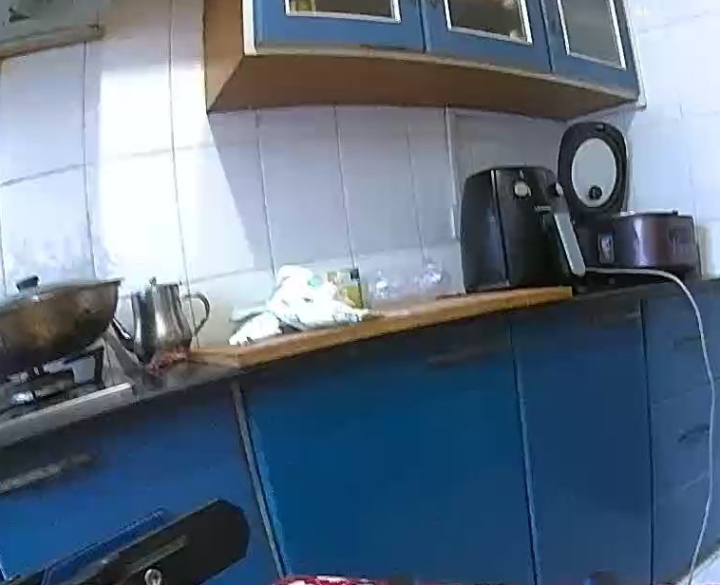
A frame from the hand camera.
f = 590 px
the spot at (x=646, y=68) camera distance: 1.5m
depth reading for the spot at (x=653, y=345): 1.1m
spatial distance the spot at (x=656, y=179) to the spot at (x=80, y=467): 1.5m
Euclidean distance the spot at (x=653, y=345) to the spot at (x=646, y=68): 0.9m
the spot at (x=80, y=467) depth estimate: 0.6m
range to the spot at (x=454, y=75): 1.3m
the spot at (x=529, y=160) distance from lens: 1.6m
